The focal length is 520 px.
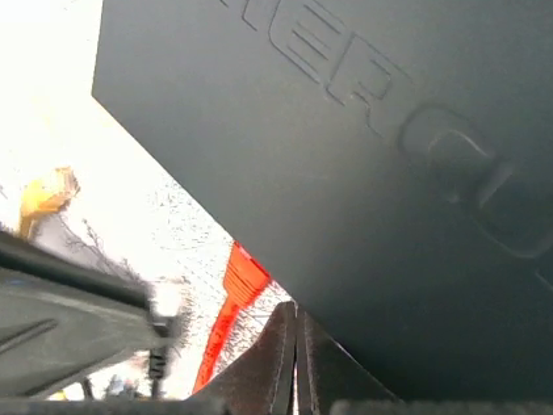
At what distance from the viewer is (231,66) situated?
9.6cm

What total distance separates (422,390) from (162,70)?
0.082 meters

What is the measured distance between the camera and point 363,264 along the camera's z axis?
3.67 inches

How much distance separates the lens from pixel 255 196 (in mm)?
105

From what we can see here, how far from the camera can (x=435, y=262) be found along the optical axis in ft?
0.272

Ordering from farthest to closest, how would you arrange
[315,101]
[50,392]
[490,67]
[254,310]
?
[50,392], [254,310], [315,101], [490,67]

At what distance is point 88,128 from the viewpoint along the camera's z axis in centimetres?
18.8

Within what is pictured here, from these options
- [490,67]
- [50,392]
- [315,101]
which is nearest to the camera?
[490,67]

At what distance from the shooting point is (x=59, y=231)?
239mm

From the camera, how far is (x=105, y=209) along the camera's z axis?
0.664 ft

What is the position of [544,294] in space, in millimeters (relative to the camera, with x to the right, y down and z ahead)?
(39, 13, 73)

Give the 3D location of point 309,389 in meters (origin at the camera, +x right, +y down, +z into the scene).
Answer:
(0.005, 0.030, 0.084)

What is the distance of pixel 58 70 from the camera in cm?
18.7

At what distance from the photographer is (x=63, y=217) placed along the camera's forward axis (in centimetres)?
23.1

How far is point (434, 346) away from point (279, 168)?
43 mm

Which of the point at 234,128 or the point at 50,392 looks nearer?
the point at 234,128

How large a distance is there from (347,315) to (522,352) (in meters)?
0.034

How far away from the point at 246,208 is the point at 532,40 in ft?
0.205

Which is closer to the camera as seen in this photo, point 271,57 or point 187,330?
point 271,57

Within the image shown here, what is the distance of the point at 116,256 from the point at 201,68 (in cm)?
13.0

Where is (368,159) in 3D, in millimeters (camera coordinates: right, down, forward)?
(15, -8, 84)

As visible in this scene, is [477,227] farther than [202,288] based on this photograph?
No

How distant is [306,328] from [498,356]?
45 millimetres
